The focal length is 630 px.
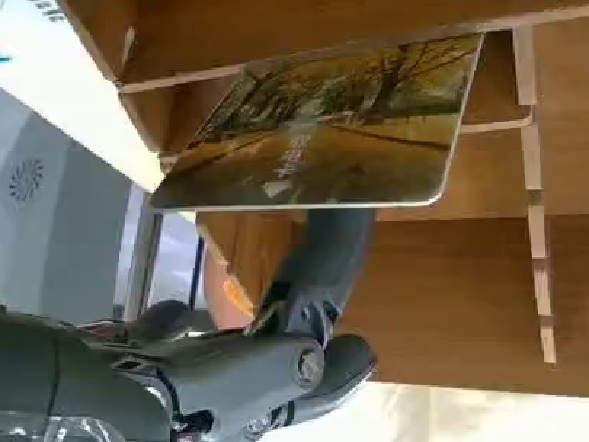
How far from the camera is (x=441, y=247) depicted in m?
0.243

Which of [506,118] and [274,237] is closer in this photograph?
[506,118]

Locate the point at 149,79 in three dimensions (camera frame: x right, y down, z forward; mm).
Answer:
(-36, -35, 152)

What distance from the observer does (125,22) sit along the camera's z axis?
157 mm

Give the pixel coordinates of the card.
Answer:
(323, 127)

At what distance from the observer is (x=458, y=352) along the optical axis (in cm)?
22.3

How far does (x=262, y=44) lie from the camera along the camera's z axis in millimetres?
141

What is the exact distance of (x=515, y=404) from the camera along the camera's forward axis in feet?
2.163

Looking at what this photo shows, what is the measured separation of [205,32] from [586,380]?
0.157m

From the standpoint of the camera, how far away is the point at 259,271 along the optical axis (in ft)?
0.733

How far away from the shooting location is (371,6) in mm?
133

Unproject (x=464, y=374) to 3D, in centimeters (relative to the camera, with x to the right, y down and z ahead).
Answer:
(5.7, 5.2, 21.9)

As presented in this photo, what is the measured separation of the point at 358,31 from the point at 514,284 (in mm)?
129

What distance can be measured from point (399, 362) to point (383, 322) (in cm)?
1.6

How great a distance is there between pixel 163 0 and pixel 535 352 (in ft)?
0.526

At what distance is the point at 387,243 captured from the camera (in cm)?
25.2

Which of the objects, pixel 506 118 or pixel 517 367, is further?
pixel 517 367
